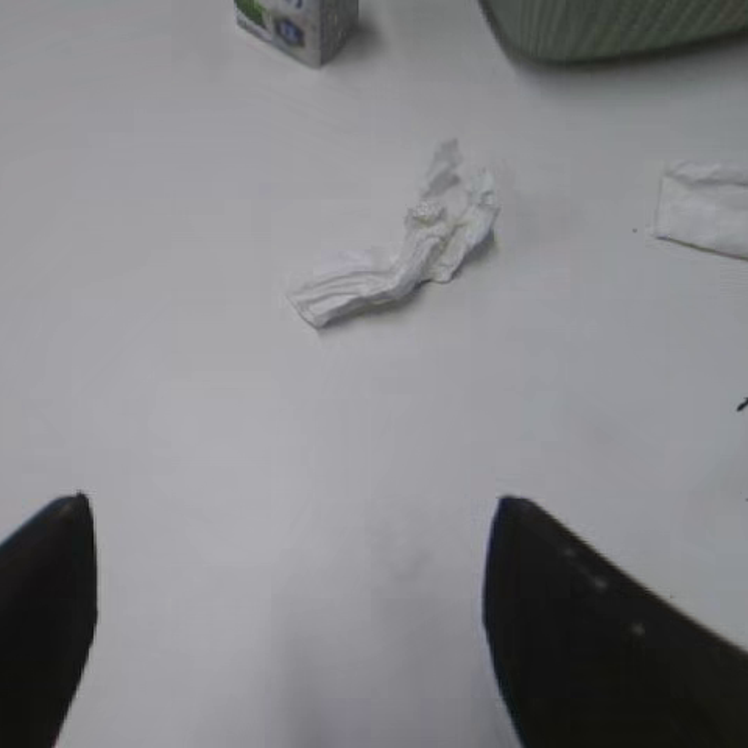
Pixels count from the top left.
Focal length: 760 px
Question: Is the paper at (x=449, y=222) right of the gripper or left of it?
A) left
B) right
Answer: B

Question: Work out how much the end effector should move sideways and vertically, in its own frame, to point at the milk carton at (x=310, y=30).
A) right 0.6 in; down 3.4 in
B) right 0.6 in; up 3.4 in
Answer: B

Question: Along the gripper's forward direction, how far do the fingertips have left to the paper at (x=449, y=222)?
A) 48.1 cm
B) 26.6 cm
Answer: B

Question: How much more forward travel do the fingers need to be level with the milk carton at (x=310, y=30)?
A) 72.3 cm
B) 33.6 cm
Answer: B

